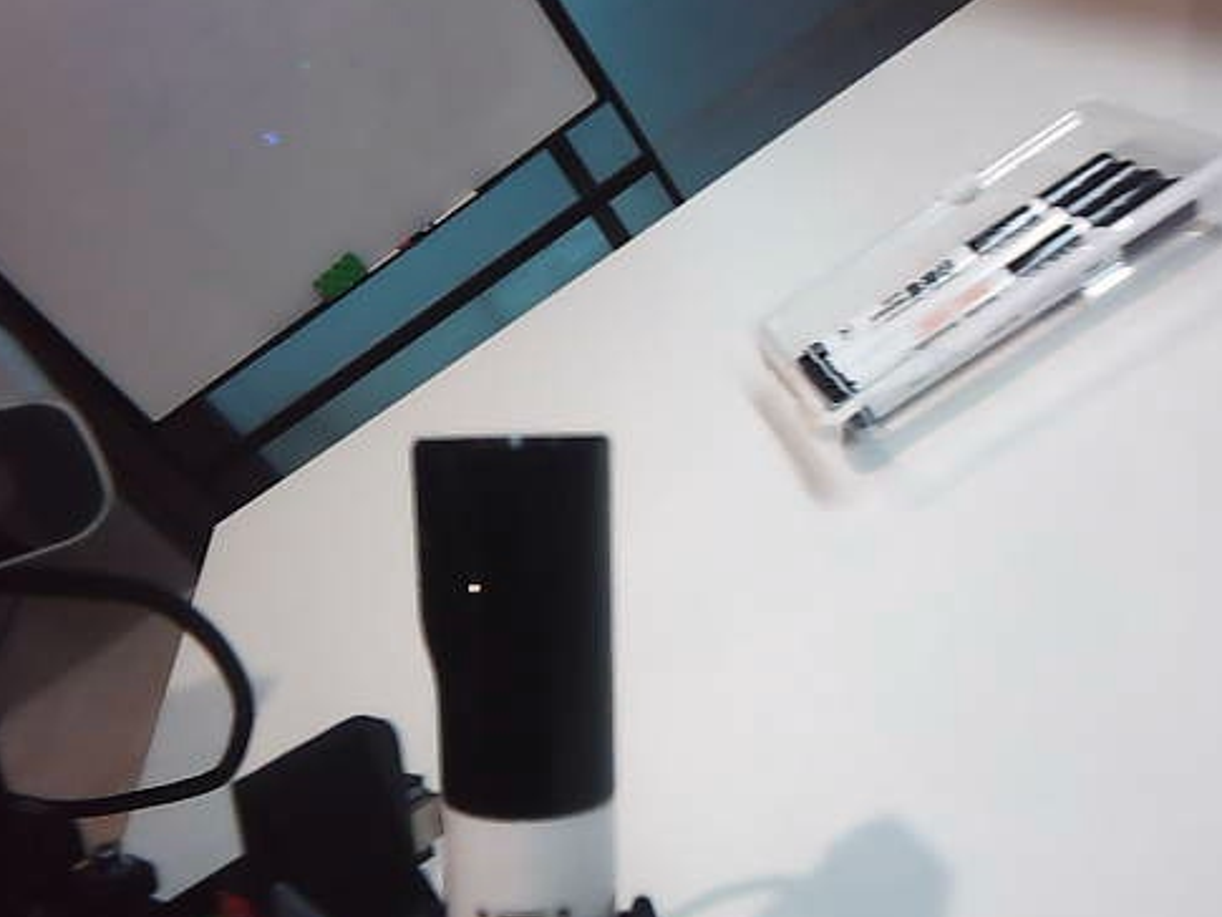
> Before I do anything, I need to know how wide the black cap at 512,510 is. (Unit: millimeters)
about 15 millimeters
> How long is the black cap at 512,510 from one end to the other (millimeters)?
about 30 millimeters
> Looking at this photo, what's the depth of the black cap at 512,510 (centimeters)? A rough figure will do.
about 9 centimeters
